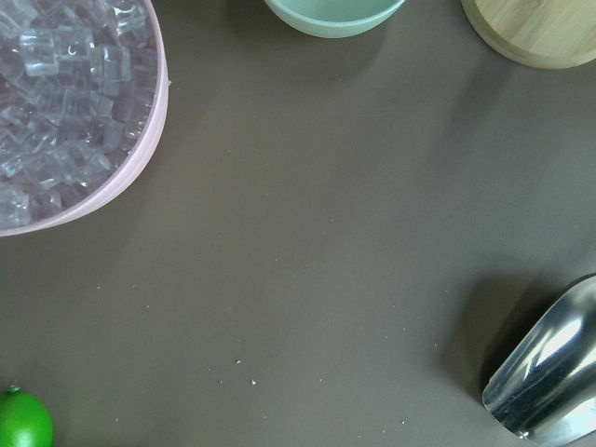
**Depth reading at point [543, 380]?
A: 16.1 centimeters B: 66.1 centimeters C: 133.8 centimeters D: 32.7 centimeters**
D

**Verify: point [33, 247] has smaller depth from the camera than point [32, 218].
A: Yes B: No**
B

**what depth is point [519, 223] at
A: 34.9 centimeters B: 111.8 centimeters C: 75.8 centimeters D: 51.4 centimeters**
A

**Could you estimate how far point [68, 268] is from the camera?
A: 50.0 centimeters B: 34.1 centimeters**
B

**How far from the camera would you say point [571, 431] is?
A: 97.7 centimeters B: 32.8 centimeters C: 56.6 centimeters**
B

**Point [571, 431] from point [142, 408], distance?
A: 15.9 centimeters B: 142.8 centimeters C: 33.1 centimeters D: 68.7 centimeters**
C

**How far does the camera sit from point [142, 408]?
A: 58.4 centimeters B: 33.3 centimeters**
B

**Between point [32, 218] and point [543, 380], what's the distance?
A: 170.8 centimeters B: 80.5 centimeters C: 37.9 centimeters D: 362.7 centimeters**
C

